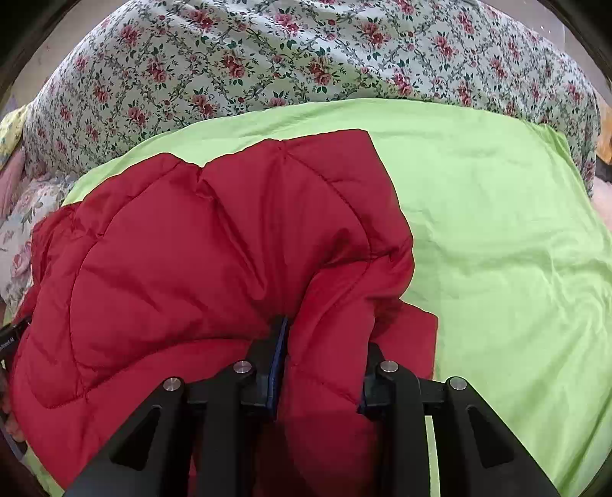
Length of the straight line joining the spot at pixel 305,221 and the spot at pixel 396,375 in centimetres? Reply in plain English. Estimated: 8 cm.
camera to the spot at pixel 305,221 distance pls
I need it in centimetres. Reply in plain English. I'd say 11 cm.
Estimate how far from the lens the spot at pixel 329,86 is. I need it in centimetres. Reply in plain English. Roughly 32 cm.
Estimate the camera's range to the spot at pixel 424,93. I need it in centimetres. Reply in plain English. It's roughly 31 cm from the lens.
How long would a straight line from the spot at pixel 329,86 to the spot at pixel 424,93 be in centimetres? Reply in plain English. 18 cm
